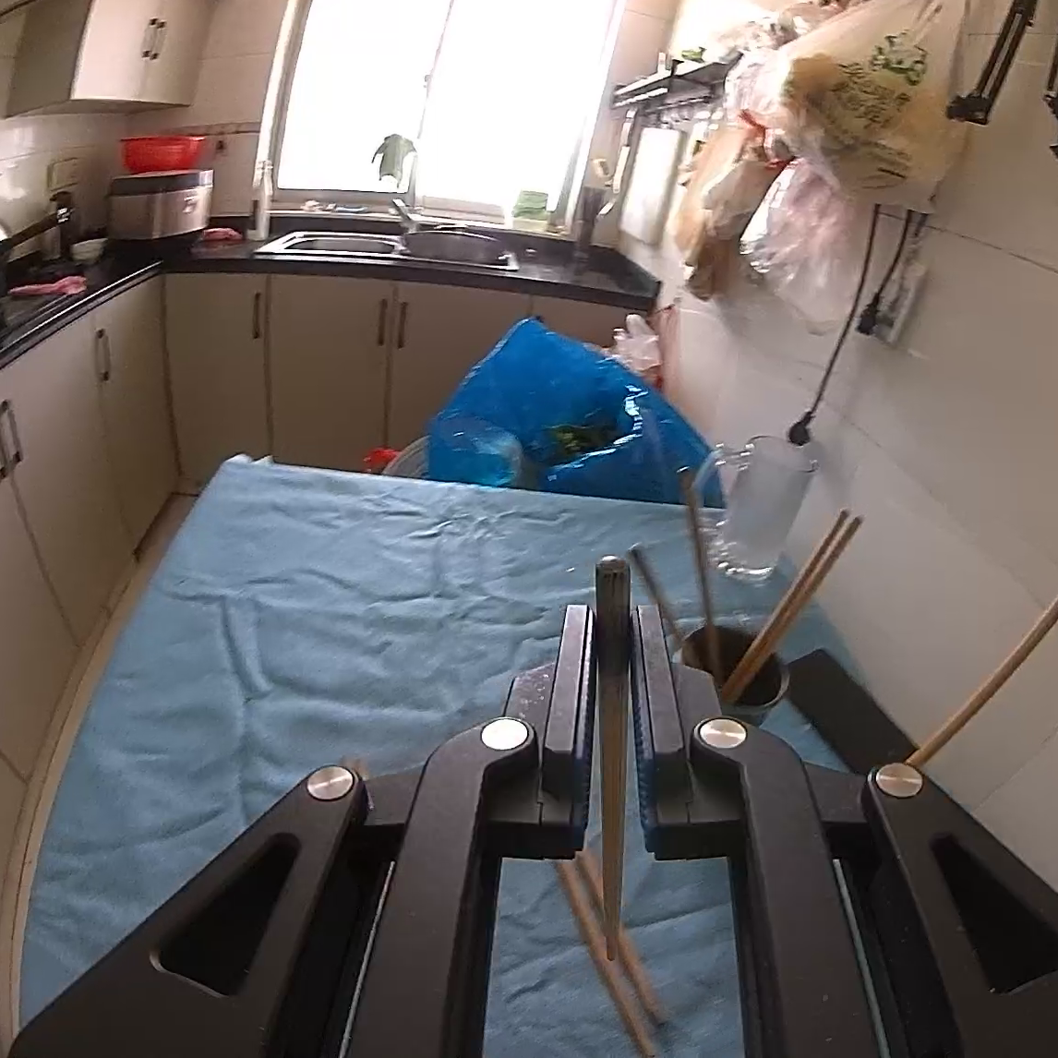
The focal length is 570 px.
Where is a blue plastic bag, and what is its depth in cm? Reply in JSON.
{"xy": [538, 380], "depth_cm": 89.7}
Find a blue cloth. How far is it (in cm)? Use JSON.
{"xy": [318, 618], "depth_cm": 43.2}
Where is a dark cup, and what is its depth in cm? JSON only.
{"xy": [764, 693], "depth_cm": 38.3}
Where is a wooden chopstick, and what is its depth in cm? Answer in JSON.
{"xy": [1051, 614], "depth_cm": 17.3}
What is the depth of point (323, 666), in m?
0.393
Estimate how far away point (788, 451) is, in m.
0.620
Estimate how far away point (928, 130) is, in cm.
48.9
